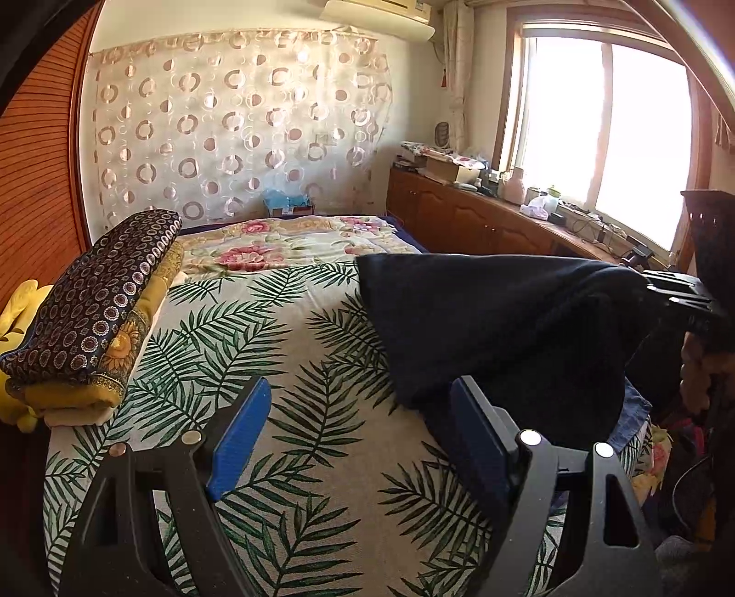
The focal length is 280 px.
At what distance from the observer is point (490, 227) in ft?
4.763

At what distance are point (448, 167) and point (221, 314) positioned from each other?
5.880 feet

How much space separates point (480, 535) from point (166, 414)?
0.876ft

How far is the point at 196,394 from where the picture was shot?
215mm

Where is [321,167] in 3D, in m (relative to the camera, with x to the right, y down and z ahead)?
(-0.296, -1.059, 1.929)

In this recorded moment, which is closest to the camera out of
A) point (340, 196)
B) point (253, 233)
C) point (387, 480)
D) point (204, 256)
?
point (387, 480)

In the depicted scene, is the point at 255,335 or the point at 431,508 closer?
the point at 431,508

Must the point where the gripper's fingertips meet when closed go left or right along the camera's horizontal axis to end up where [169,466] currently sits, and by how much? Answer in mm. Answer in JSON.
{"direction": "left", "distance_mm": 52}

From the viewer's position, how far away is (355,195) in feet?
7.055

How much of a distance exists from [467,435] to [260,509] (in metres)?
0.151

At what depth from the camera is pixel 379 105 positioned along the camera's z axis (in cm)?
179.5

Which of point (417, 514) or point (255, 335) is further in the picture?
point (255, 335)

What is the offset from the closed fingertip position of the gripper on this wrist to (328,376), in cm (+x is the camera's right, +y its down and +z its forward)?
(-3.0, 2.9, 12.8)

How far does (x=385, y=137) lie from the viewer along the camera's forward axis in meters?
1.978

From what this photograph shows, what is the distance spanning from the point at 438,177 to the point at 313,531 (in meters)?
2.006

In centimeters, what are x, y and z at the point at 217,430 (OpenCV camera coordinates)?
(-4.5, 3.8, 7.4)

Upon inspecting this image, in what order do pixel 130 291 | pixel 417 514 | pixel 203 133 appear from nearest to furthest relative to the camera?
pixel 417 514, pixel 130 291, pixel 203 133

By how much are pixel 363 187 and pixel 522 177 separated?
4.064 ft

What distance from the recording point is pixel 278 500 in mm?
156

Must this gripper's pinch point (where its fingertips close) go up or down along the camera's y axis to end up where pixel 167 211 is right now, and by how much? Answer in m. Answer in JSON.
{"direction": "up", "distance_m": 0.183}

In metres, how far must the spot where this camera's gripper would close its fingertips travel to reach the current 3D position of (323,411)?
0.112

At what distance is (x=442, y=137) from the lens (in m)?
2.044

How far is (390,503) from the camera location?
0.165m

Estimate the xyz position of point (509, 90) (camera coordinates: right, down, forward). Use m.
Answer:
(1.046, -1.541, 1.349)

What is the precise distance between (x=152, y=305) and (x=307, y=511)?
256 mm

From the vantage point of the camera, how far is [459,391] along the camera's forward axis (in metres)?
0.103

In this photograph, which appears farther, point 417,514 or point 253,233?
point 253,233
